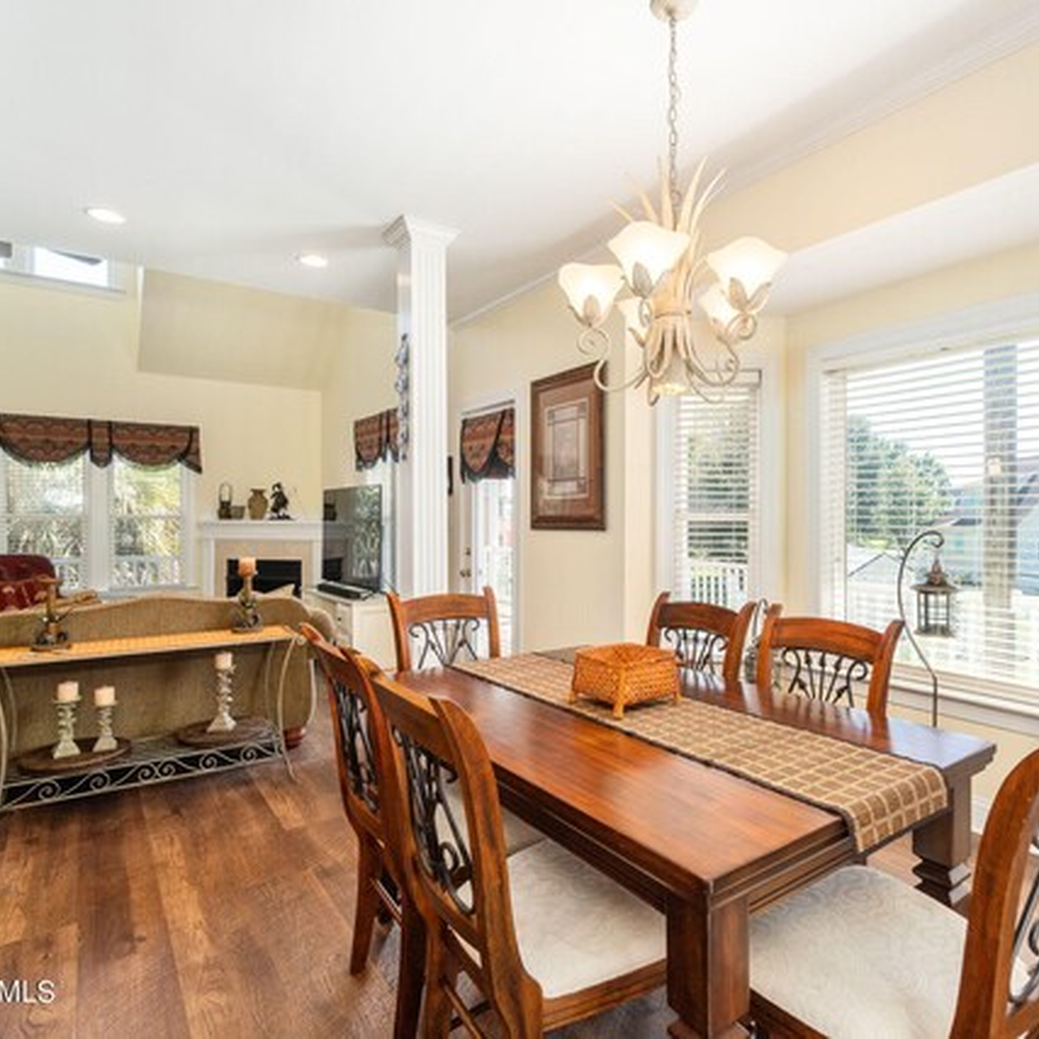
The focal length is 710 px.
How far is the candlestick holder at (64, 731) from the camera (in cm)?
309.8
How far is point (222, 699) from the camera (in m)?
3.512
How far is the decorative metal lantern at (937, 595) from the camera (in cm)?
280.2
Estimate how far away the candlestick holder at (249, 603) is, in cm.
353.3
